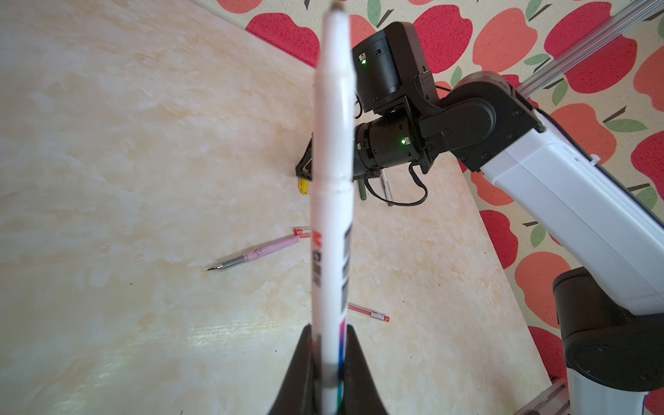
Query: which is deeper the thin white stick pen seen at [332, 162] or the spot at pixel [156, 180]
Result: The spot at pixel [156, 180].
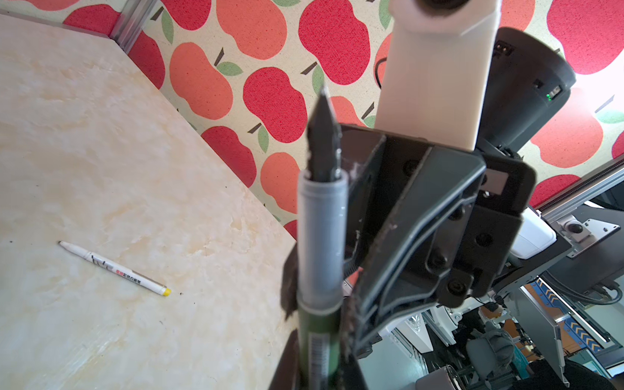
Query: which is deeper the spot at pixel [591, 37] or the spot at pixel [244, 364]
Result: The spot at pixel [591, 37].
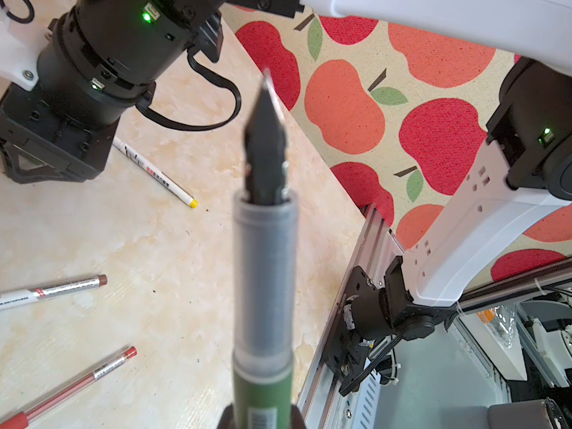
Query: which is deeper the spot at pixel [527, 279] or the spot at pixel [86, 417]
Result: The spot at pixel [527, 279].
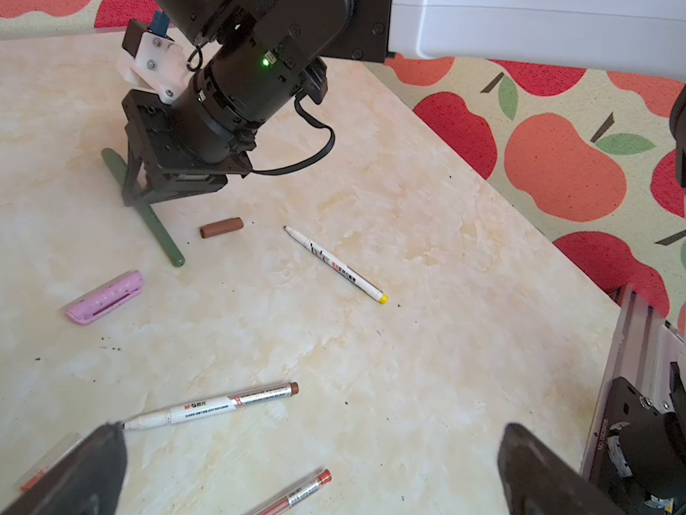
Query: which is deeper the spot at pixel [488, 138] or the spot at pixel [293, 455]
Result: The spot at pixel [488, 138].
